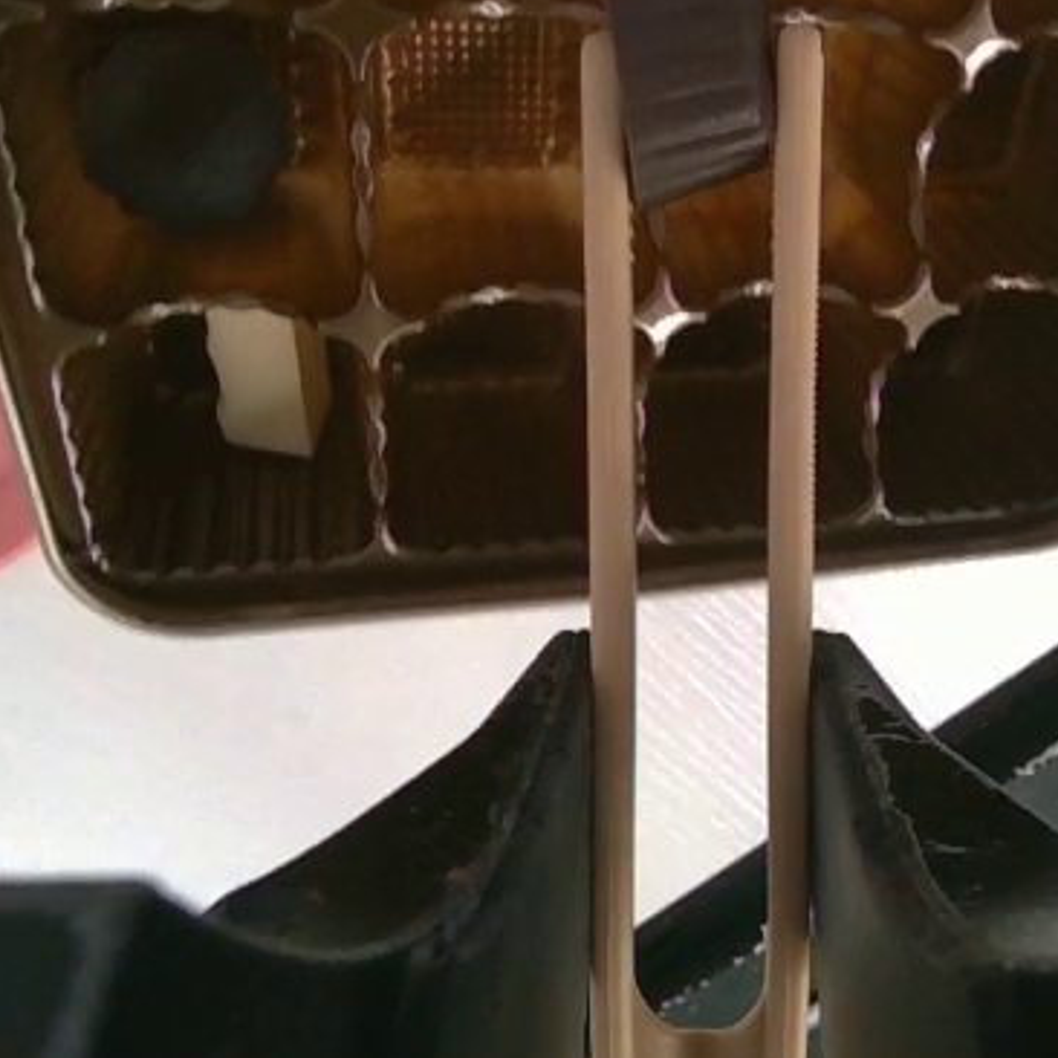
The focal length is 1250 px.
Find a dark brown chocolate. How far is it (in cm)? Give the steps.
Pixel: (689, 36)
Edge pixels: (616, 54), (771, 35)
Apparent size = √((771 - 616)² + (54 - 35)²) = 156 px
Real size ≈ 1.5 cm
Depth = focal length · real size / apparent size = 1250 · 1.5 / 156 = 12.0 cm
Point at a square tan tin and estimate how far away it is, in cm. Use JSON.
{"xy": [906, 166], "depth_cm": 19.7}
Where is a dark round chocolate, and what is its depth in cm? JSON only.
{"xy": [180, 117], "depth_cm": 17.6}
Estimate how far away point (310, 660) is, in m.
0.274
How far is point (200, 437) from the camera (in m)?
0.215
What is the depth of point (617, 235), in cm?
12.2
